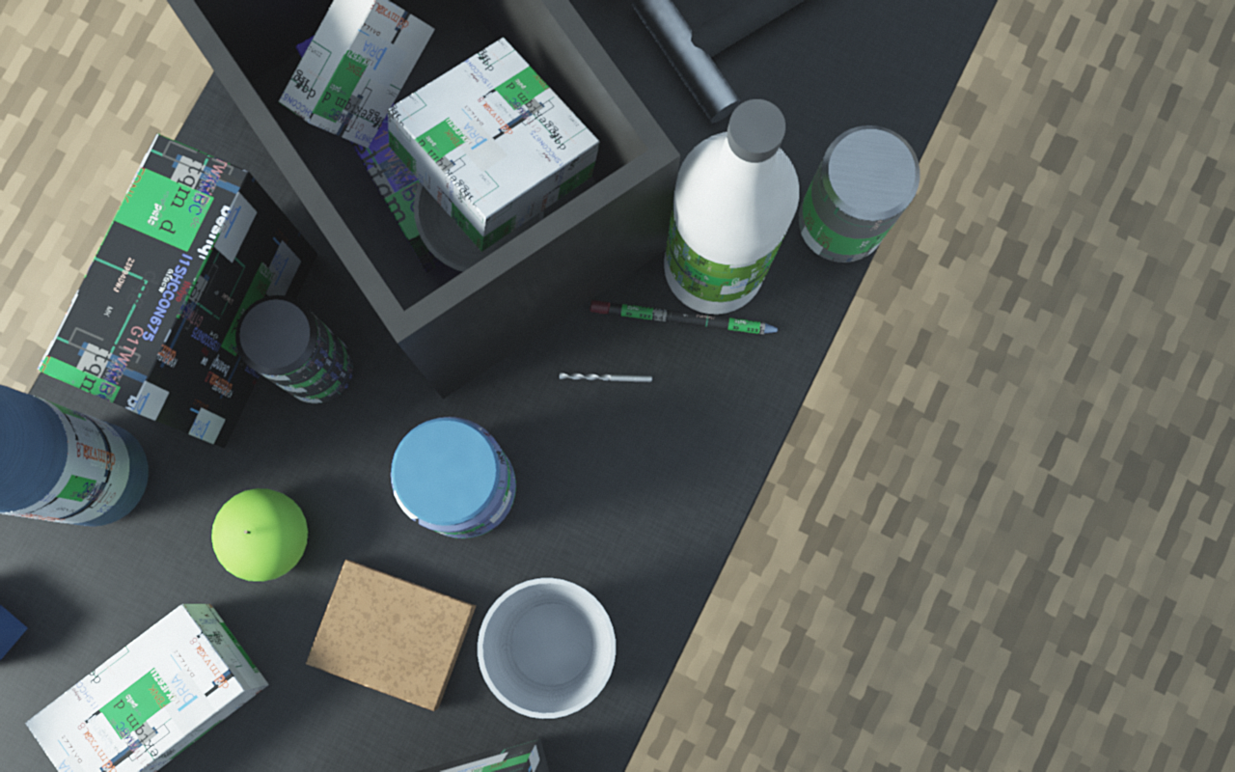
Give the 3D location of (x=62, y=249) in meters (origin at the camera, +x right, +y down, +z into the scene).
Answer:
(-0.764, -0.188, 1.883)

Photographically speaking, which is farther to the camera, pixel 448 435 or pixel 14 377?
pixel 14 377

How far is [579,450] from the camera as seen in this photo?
1.004m

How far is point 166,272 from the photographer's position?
820 mm

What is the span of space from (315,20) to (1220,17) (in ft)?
4.736

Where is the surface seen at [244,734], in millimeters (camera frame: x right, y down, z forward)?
(-265, 247, 971)

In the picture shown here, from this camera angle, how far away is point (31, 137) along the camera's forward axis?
190.8 centimetres

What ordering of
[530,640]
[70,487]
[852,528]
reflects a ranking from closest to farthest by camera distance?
[70,487] < [530,640] < [852,528]

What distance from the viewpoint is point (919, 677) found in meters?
1.798

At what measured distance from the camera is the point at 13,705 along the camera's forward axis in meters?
0.973

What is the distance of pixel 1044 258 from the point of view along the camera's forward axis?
1.889 m

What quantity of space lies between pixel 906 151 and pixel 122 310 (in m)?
0.511

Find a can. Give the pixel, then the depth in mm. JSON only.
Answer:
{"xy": [858, 193], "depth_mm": 910}

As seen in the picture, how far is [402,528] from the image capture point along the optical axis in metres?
0.995

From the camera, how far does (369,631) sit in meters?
0.960

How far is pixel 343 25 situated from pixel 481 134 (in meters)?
0.116

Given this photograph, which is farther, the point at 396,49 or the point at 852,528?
the point at 852,528

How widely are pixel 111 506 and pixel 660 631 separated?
396 mm
